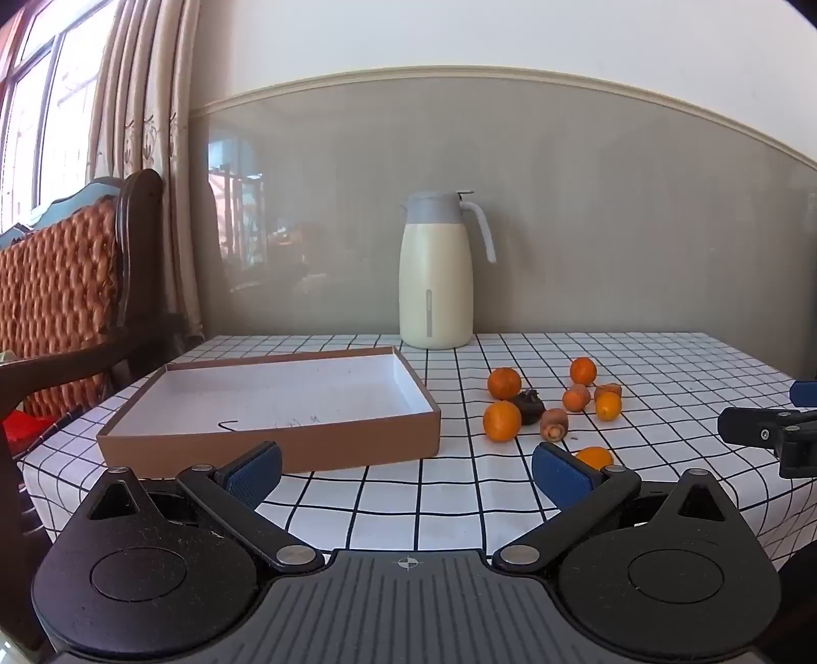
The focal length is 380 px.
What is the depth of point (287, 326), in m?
0.82
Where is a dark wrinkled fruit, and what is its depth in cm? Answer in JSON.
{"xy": [528, 403], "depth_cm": 39.4}
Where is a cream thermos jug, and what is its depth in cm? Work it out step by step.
Position in the image: (436, 270)
Edge pixels: (447, 191), (447, 349)
Apparent size = 349 - 191 = 158 px
Actual size ~ 27.0 cm
Depth = focal length * actual size / apparent size = 380 * 27.0 / 158 = 64.9 cm
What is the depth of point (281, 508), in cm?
27.3
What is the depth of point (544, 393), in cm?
47.6
